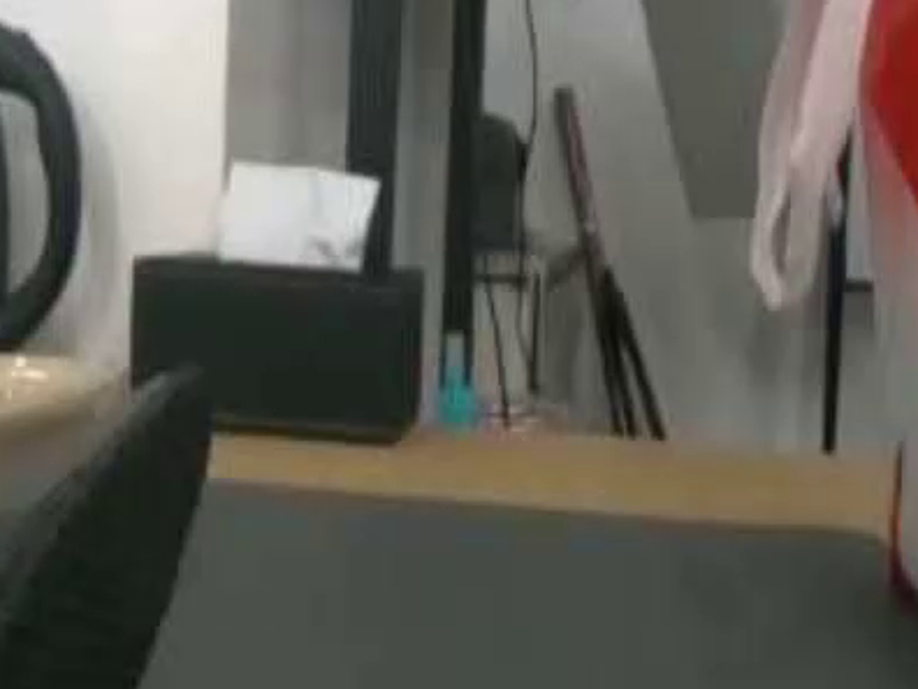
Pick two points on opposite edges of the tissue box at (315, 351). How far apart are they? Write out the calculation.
True size ≈ 21.4 cm
Edge pixels: (133, 338), (420, 359)
Size in the image = √((420 − 133)² + (359 − 338)²) = 288 px
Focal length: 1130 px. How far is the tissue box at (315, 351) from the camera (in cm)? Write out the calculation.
Depth = focal length × true size ÷ size in the image = 1130 × 21.4 ÷ 288 = 84.0 cm
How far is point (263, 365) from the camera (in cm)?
85.2
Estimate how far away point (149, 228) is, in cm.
97.1
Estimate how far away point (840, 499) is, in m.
0.79
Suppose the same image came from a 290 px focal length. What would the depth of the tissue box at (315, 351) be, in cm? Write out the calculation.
Depth = focal length × true size ÷ size in the image = 290 × 21.4 ÷ 288 = 21.5 cm
